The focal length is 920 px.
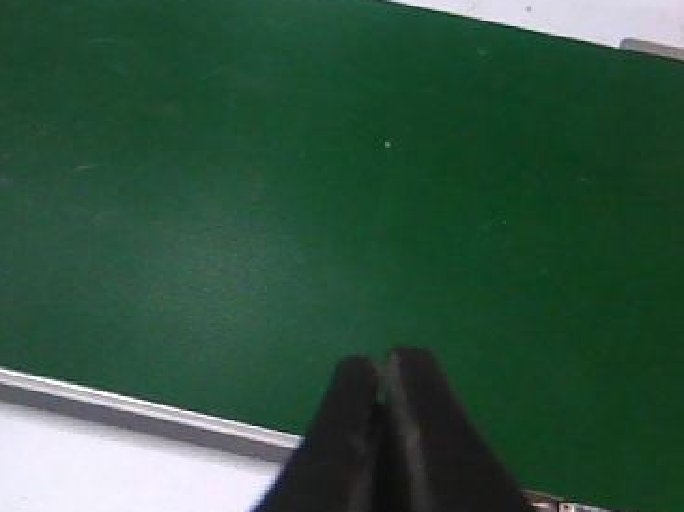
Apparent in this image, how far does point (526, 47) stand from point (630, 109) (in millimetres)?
40

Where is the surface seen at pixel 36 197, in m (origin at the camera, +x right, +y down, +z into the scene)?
(-0.093, -0.018, 0.284)

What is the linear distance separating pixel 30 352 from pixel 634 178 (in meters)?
0.189

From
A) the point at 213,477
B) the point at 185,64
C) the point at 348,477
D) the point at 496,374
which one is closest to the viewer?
the point at 348,477

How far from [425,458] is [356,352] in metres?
0.182

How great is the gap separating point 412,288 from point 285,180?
2.06 inches

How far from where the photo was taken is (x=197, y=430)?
0.883 feet

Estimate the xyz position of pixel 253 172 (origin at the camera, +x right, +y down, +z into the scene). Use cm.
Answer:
(-2.8, -2.6, 28.8)

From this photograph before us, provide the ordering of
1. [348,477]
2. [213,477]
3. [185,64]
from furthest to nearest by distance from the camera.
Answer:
[213,477], [185,64], [348,477]

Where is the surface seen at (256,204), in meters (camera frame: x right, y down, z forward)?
(-0.026, -0.016, 0.285)

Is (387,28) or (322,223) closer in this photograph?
(322,223)

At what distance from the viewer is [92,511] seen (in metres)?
0.322

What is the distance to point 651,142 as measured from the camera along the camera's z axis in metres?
0.292

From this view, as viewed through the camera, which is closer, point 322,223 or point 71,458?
point 322,223

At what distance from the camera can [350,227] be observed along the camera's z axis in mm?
283

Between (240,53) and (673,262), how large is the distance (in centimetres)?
15.3

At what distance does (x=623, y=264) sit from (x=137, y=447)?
0.176 meters

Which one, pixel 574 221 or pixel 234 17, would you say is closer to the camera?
pixel 574 221

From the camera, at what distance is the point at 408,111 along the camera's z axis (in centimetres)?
29.5

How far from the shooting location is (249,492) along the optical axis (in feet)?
1.066

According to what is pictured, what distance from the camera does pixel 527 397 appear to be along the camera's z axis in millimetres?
267

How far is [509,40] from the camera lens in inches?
11.96

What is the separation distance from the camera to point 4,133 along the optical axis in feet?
0.955
